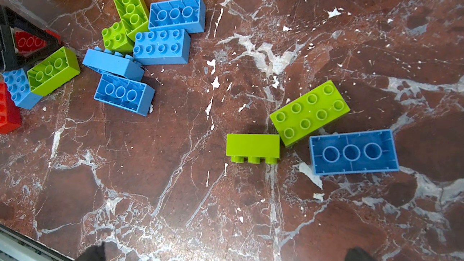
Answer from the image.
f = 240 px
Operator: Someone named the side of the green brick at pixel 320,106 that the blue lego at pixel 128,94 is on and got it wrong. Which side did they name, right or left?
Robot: Right.
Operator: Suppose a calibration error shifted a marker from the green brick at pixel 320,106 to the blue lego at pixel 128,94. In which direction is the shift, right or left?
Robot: Left.
